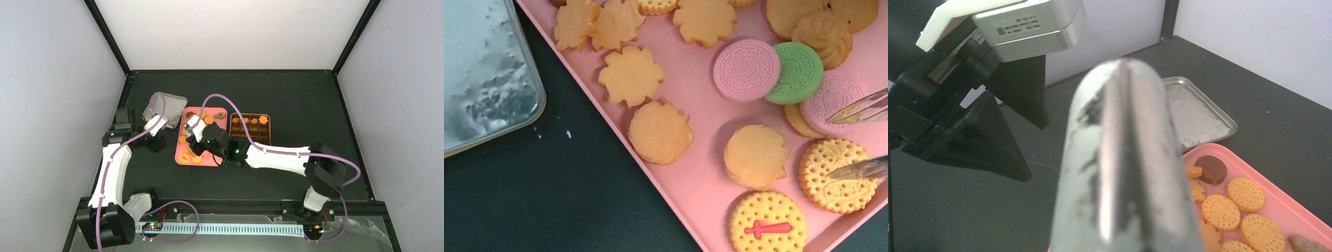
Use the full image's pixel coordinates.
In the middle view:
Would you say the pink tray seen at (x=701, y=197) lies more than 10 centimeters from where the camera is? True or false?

true

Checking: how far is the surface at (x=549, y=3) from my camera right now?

approximately 27.8 centimeters

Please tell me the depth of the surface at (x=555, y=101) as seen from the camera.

approximately 26.5 centimeters

